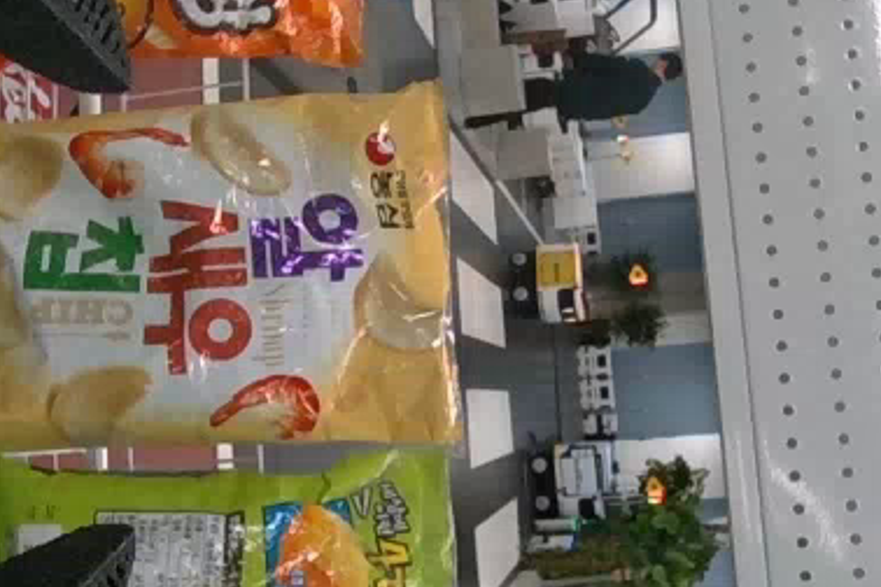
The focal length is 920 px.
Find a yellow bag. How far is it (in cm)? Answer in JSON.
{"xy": [213, 271], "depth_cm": 42.0}
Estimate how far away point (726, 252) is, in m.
0.460
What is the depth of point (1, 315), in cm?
41.3
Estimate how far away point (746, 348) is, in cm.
45.4
